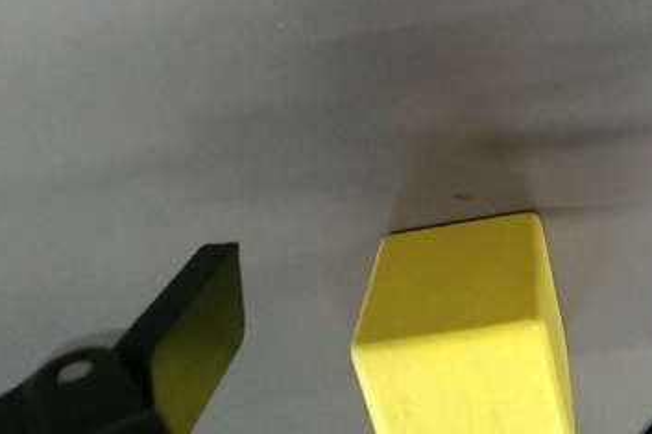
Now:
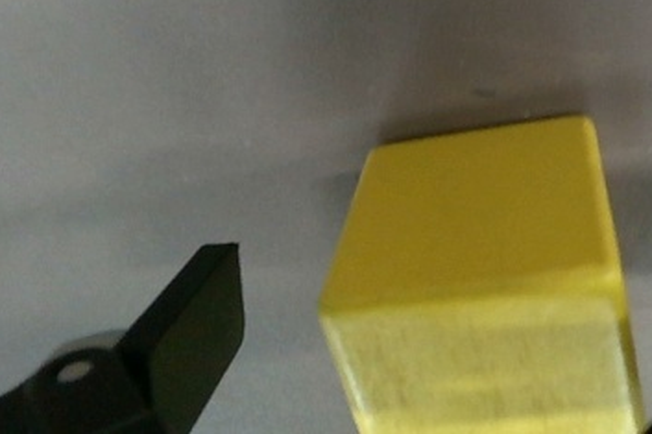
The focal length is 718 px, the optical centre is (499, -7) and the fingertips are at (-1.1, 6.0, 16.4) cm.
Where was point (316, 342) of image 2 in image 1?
[349, 377]
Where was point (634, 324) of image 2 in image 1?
[569, 364]
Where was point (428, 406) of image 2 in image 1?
[423, 417]
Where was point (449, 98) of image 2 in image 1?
[438, 201]
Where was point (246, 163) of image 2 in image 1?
[293, 248]
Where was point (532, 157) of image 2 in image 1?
[497, 244]
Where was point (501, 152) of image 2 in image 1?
[475, 239]
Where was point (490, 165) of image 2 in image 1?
[467, 249]
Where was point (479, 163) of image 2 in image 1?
[460, 247]
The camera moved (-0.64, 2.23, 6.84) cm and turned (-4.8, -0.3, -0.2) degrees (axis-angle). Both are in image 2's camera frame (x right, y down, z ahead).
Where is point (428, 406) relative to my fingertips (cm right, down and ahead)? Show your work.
Match in image 1: (423, 417)
Lens distortion: small
Corrected for the turn = (423, 417) rotated by (4.8, 0.3, 0.2) degrees = (429, 339)
Shift in y = 339 - 406 = -67 px
Pixels from centre = 339 - (-7) = 346 px
Depth = (focal length · move down - pixels from centre · move ahead) / shift = (718 · 2.23 - 346 · 6.84) / (-67) = (1601.14 - 2366.64) / (-67) = -765.5 / (-67) = 11.4 cm
Right of the camera = (x - centre x) · depth / focal length = (428 - 499) · 11.4 / 718 = -1.1 cm
Down from the camera = (y - centre y) · depth / focal length = (406 - (-7)) · 11.4 / 718 = 6.6 cm
Offset = (right, down, depth) - fingertips = (-1.1, 6.6, 11.4) - (-1.1, 6.0, 16.4) = (0.0, 0.6, -5.0) cm
Would closing now pinch that exact spot? maybe
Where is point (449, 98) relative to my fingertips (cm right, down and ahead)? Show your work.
Match in image 1: (438, 201)
Lens distortion: small
Corrected for the turn = (438, 201) rotated by (4.8, 0.3, 0.2) degrees = (442, 137)
Shift in y = 137 - 98 = 39 px
Pixels from centre = 137 - (-7) = 144 px
Depth = (focal length · move down - pixels from centre · move ahead) / shift = (718 · 2.23 - 144 · 6.84) / 39 = (1601.14 - 984.96) / 39 = 616.18 / 39 = 15.8 cm
Right of the camera = (x - centre x) · depth / focal length = (449 - 499) · 15.8 / 718 = -1.1 cm
Down from the camera = (y - centre y) · depth / focal length = (98 - (-7)) · 15.8 / 718 = 2.3 cm
Offset = (right, down, depth) - fingertips = (-1.1, 2.3, 15.8) - (-1.1, 6.0, 16.4) = (0.0, -3.7, -0.6) cm
Would closing now pinch that exact spot? no
